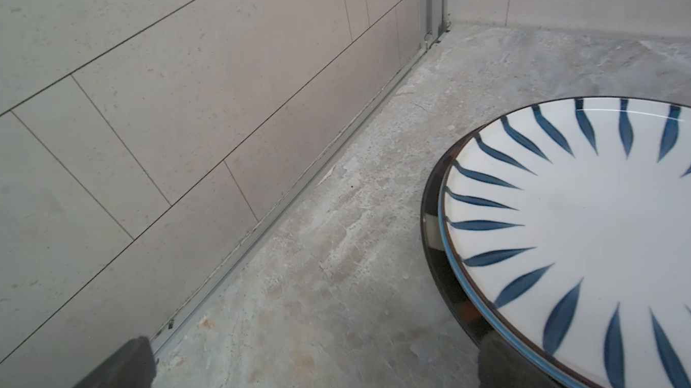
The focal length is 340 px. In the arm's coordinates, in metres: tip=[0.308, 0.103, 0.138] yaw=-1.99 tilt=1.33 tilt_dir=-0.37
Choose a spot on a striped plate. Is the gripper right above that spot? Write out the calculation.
Striped plate: pixel (635, 248)
Spot straight below the gripper: below the picture
Gap right in the picture ≈ 0.157 m
Gap up in the picture ≈ 0.069 m
Picture right, in the arm's axes = (cos(yaw), sin(yaw)) = (cos(-1.99), sin(-1.99)) = (-0.407, -0.913)
Picture up, in the arm's axes = (-sin(yaw), cos(yaw)) = (0.913, -0.407)
Move = gap right × picture right + gap up × picture up = 0.157 × (-0.407, -0.913) + 0.069 × (0.913, -0.407) = (-0.001, -0.171) m
Goal = tip + move = (0.308, 0.103) + (-0.001, -0.171) = (0.307, -0.068) m
Distance to move = √((-0.001)² + (-0.171)²) = 0.171 m
Lined up (within 0.02 m)? 0.171 ≥ 0.02, so no
